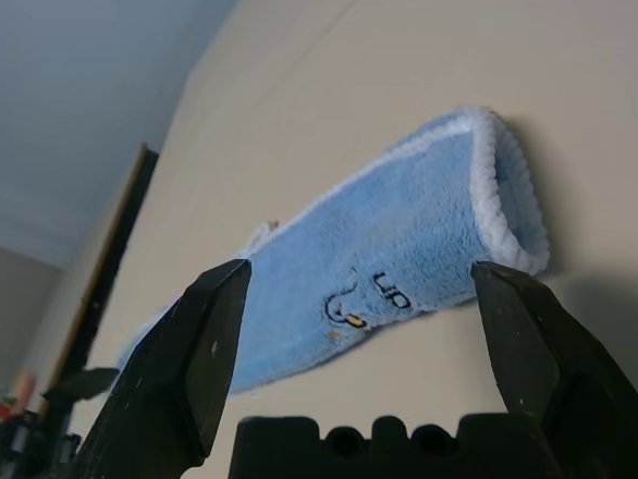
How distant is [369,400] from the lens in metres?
0.217

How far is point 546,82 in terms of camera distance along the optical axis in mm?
206

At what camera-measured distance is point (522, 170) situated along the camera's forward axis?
0.581ft

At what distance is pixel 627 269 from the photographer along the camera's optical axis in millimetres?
147

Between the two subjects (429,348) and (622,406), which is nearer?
(622,406)

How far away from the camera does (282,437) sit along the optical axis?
0.216ft

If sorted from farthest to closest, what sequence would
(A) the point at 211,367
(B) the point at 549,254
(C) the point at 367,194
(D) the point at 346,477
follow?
(C) the point at 367,194, (B) the point at 549,254, (A) the point at 211,367, (D) the point at 346,477

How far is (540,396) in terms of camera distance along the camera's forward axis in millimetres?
84

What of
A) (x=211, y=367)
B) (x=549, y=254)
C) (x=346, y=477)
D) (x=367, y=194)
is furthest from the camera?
(x=367, y=194)

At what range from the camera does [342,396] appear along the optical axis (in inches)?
9.21

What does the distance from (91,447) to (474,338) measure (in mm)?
157

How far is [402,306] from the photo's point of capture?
19.3cm

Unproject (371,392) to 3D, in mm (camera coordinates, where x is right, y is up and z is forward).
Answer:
(27, -78, 218)

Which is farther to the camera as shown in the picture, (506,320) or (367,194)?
(367,194)

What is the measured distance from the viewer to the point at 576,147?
0.590ft

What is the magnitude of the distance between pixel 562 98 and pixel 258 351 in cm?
21.6

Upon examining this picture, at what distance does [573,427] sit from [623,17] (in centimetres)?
19.2

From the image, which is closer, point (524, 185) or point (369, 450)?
point (369, 450)

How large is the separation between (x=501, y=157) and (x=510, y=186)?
0.014m

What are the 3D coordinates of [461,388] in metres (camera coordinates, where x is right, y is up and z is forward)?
(0.059, -0.062, 0.179)

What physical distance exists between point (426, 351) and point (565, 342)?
0.404 ft

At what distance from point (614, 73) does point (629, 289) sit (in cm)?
9.6

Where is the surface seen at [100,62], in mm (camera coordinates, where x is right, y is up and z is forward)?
(-826, 670, 1596)
